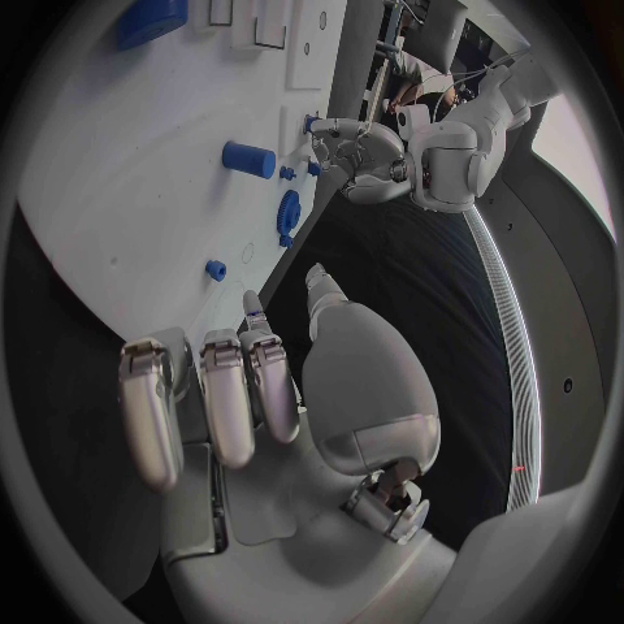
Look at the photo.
### Which is nearest the camera out of the point at <437, 297> and the point at <415, 209>?
a) the point at <415, 209>
b) the point at <437, 297>
b

### please estimate depth for the point at <268, 264>
a) 467 mm
b) 178 mm
c) 756 mm
d) 288 mm
d

### How far off is the point at <200, 320> from whoever took this picture?
a) 81 mm
b) 163 mm
b

